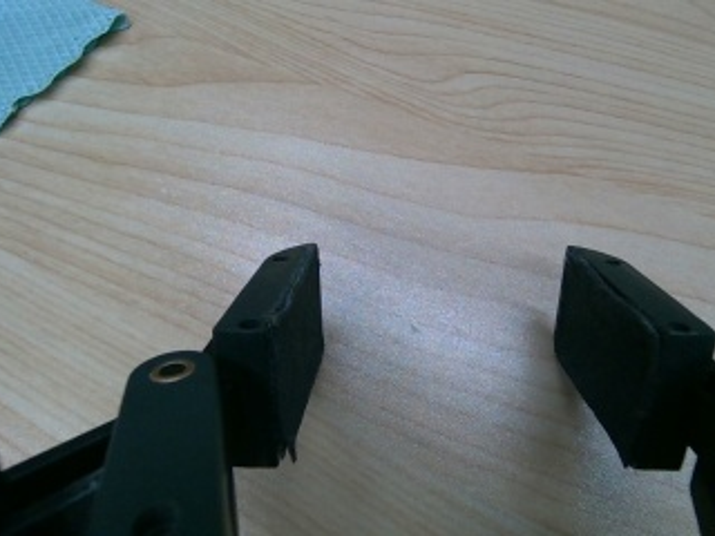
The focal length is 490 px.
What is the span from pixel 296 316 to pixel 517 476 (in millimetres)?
54

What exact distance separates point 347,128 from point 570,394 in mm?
92

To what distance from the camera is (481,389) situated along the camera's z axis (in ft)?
0.330

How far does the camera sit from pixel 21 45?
0.166 metres

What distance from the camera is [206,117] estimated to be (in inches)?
5.73

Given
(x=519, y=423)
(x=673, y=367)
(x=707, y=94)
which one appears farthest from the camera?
(x=707, y=94)

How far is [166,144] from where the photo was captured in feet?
0.464

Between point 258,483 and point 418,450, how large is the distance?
3.2 centimetres

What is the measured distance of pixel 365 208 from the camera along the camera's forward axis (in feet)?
0.412

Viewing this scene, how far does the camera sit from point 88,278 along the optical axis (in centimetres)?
12.1

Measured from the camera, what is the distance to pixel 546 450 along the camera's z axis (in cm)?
9.4

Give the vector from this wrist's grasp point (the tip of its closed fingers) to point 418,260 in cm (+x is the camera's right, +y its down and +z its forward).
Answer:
(-0.4, -0.8, 0.6)

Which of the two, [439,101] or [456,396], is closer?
[456,396]

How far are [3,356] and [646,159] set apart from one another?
166 millimetres

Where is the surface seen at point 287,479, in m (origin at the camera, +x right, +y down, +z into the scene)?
(-0.013, 0.041, 0.095)

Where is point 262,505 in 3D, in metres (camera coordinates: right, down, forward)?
(-0.018, 0.045, 0.093)

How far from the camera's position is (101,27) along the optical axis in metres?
0.167

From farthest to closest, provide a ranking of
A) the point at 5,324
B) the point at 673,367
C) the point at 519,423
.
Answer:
the point at 5,324 > the point at 519,423 > the point at 673,367

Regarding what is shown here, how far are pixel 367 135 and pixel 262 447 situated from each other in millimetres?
93

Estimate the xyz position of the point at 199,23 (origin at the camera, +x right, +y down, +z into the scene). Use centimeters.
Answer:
(-5.3, -8.3, 16.8)

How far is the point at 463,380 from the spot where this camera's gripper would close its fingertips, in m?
0.020

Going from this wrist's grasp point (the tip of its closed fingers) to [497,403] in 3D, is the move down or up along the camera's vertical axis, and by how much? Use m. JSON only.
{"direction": "down", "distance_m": 0.022}

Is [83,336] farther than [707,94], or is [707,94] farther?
[707,94]

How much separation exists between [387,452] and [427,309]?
0.032m

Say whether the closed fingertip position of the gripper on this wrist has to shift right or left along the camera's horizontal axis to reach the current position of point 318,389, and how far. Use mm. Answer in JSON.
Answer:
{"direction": "left", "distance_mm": 27}

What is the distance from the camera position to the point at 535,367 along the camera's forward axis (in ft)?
0.334

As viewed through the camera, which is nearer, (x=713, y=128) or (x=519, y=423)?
(x=519, y=423)
